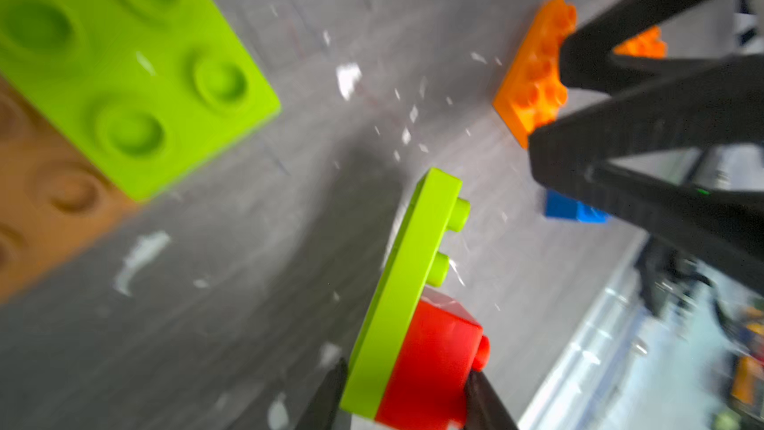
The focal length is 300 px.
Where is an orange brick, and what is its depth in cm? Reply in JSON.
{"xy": [529, 100], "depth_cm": 12.9}
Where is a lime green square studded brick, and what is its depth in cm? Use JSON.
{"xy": [416, 264], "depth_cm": 7.4}
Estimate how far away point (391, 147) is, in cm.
11.0
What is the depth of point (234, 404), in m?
0.09
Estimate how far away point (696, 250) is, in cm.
6.9
